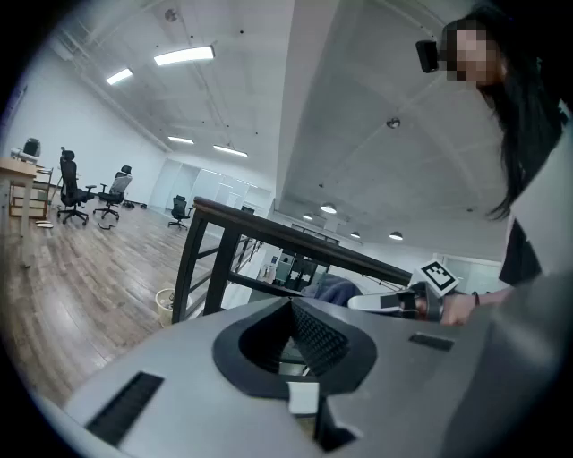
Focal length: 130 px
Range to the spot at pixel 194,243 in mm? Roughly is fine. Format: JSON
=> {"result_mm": 487}
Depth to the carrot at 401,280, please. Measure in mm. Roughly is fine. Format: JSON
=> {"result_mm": null}
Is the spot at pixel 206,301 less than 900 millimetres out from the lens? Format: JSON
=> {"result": true}
